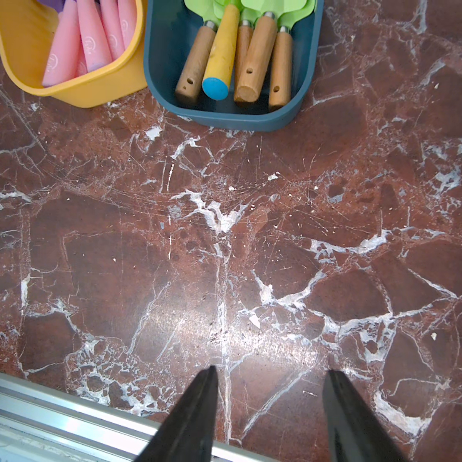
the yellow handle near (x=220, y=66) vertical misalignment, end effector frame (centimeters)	11.0 up
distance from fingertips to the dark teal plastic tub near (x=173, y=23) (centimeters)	33.8
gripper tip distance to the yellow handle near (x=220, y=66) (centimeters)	25.5
